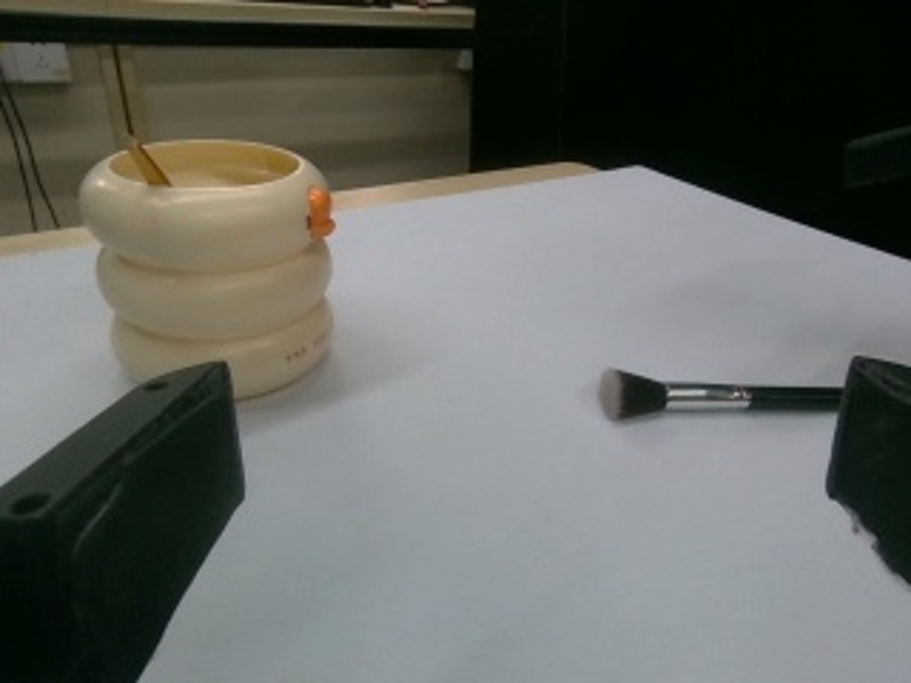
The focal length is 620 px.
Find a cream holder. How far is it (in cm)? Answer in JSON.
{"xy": [214, 254], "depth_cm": 24.3}
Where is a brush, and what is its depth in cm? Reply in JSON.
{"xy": [633, 396], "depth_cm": 29.8}
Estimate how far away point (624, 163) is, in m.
1.443
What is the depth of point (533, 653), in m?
0.193
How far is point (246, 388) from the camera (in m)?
0.278
